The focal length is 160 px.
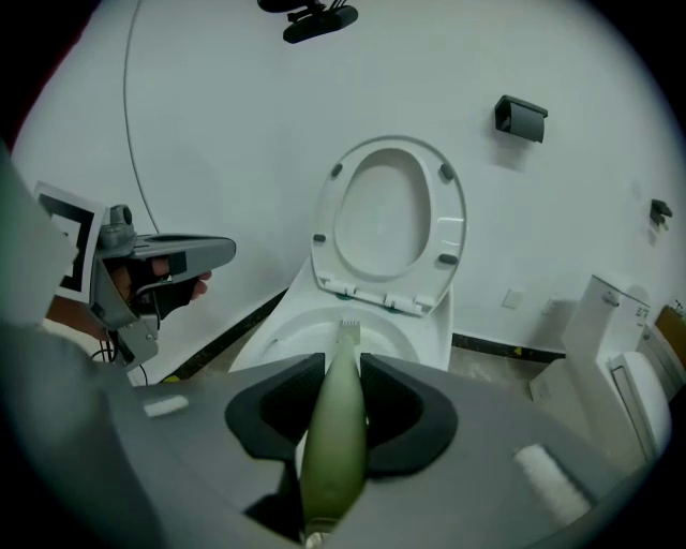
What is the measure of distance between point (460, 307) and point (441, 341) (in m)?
0.495

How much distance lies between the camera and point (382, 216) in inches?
14.63

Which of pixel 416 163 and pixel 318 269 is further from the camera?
pixel 318 269

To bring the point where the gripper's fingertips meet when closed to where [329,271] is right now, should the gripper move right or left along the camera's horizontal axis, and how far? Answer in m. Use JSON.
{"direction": "left", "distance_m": 0.032}

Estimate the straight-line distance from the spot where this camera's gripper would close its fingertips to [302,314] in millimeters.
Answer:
299

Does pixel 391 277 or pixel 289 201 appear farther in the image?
pixel 289 201

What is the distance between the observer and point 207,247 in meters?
0.117

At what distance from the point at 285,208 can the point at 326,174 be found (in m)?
0.318

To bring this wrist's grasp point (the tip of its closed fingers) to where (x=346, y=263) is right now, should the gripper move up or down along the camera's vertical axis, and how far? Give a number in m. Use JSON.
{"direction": "up", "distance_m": 0.083}

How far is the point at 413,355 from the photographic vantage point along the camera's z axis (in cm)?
29.2

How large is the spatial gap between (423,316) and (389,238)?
0.669ft

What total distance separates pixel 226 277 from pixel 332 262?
1.896 feet

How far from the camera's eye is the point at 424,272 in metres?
0.328

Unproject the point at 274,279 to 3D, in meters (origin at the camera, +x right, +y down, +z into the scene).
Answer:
(-0.432, 0.025, 0.968)

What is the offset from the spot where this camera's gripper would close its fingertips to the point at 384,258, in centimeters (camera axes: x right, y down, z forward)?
(10.3, -9.2, 27.2)

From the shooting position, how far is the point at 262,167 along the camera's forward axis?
0.688 metres

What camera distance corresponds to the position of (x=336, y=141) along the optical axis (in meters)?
0.593

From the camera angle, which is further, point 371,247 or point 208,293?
point 208,293

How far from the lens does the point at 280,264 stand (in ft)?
3.223

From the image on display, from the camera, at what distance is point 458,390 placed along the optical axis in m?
0.052

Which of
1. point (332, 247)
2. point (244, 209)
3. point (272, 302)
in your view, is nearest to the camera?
point (332, 247)

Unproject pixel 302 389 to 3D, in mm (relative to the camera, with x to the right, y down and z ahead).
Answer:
(-23, 65, 79)

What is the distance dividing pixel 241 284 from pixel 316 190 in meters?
0.608

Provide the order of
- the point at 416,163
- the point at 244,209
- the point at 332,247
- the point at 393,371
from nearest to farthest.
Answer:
the point at 393,371
the point at 416,163
the point at 332,247
the point at 244,209

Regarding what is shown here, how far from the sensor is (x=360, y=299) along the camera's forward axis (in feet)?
1.407

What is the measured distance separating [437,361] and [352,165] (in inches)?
18.34

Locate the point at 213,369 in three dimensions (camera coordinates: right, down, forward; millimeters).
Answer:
(-600, 435, 564)
